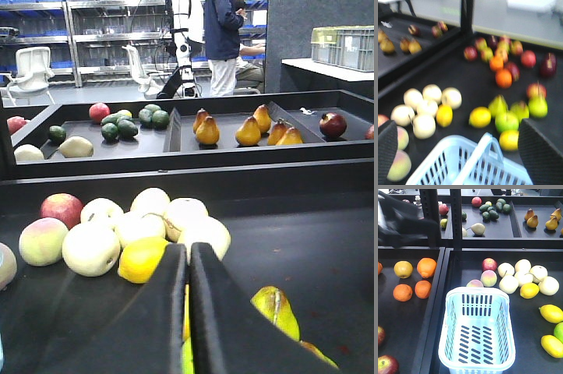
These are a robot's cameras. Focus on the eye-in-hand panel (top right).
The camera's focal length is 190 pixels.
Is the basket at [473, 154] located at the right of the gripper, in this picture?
Yep

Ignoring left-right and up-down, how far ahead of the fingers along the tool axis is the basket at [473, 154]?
Roughly 17.8cm ahead of the tips.

